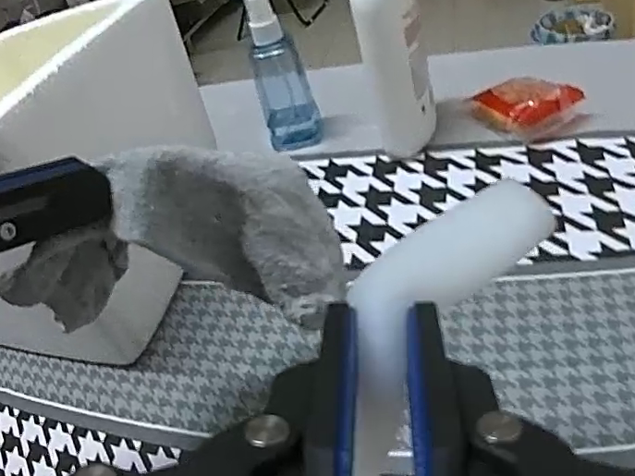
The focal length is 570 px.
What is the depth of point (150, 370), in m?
0.28
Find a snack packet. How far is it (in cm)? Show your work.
Pixel: (528, 106)
Edge pixels: (469, 100), (576, 111)
Apparent size = sqrt((576 - 469)^2 + (111 - 100)^2) = 108 px
True size: about 8.1 cm
Depth = focal length * true size / apparent size = 570 * 8.1 / 108 = 42.8 cm
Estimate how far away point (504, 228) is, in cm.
13.7
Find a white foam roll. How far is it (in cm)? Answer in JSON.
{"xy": [454, 252], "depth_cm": 13.4}
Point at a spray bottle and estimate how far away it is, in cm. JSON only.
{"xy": [280, 81], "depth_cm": 42.2}
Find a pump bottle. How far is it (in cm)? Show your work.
Pixel: (391, 44)
Edge pixels: (353, 21), (417, 5)
Apparent size = sqrt((417 - 353)^2 + (21 - 5)^2) = 66 px
True size: about 4.4 cm
Depth = focal length * true size / apparent size = 570 * 4.4 / 66 = 38.0 cm
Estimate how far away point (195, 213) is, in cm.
17.8
